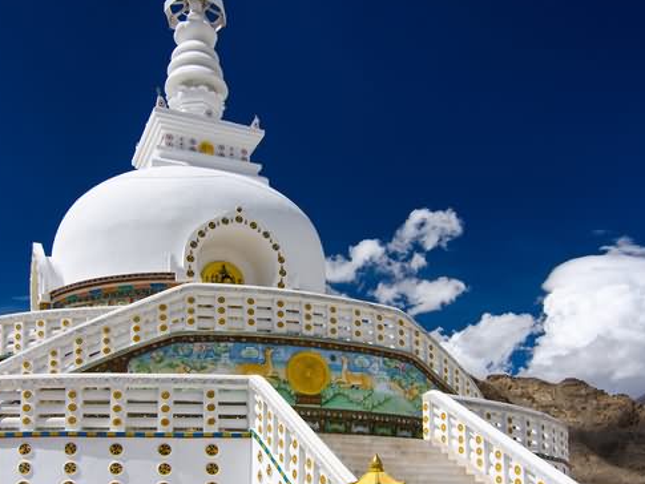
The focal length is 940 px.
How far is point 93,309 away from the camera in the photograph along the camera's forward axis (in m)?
19.6

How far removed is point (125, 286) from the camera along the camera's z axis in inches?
849

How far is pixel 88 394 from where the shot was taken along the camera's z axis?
13.6m

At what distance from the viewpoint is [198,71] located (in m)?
29.1

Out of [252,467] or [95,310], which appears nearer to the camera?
[252,467]

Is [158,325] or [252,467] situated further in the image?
[158,325]

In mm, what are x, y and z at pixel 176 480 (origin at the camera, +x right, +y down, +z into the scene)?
(-2137, 3487, 13512)

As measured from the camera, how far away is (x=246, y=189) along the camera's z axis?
78.8 ft

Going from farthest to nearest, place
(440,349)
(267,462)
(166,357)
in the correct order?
(440,349), (166,357), (267,462)

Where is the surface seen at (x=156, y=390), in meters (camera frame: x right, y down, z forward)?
(-2.47, 2.21, 13.79)

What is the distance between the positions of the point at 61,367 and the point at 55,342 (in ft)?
1.51

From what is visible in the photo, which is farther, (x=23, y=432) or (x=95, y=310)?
(x=95, y=310)

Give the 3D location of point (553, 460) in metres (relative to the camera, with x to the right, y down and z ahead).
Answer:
(4.66, 4.43, 18.91)

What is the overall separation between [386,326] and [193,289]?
3.77 m

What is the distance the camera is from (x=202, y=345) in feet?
53.9

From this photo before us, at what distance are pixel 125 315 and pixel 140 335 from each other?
17.7 inches

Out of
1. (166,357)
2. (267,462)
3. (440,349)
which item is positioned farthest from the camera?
(440,349)

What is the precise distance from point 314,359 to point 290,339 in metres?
0.57

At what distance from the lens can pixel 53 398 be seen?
1364 cm

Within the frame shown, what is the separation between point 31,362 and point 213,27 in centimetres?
1820

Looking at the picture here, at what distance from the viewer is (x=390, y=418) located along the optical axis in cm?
1682

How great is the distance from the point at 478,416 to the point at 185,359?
201 inches

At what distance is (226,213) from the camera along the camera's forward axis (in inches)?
885
